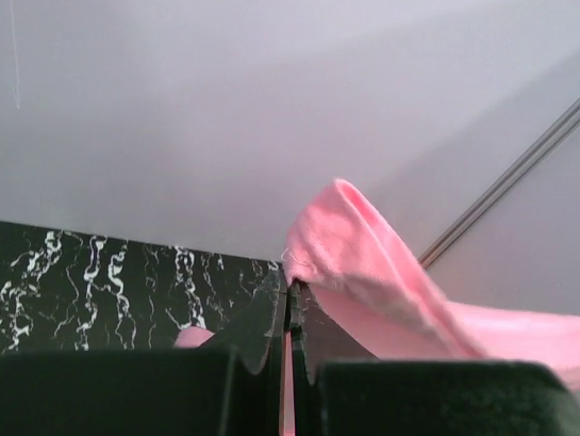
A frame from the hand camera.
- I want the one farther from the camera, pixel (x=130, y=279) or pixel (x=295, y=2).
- Pixel (x=130, y=279) is further.
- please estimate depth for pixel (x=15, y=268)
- Around 65.1 centimeters.
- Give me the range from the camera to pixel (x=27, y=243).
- That's 69.2 centimeters.
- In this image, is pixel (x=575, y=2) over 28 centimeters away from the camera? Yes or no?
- yes
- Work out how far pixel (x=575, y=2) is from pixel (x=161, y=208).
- Around 79.4 centimeters, point to point.
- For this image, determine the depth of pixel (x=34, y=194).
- Maybe 68.3 centimeters.
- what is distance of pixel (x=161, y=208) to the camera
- Somewhere near 77.5 centimeters.
